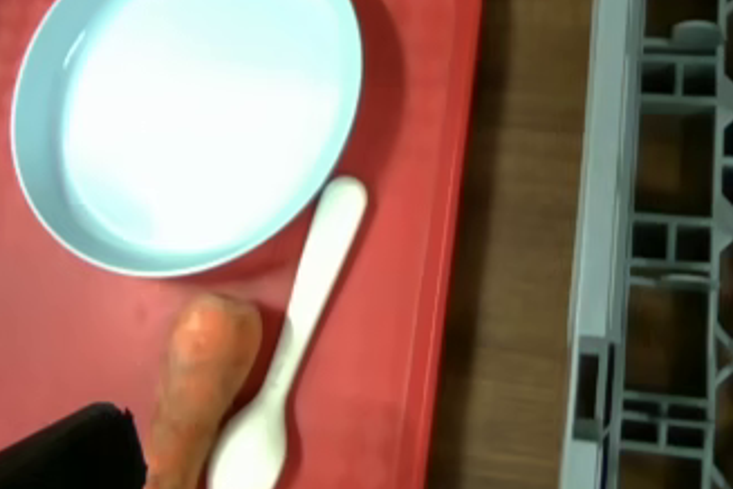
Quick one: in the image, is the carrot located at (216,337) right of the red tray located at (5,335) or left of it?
Right
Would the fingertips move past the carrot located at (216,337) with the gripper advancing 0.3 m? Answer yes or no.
Yes
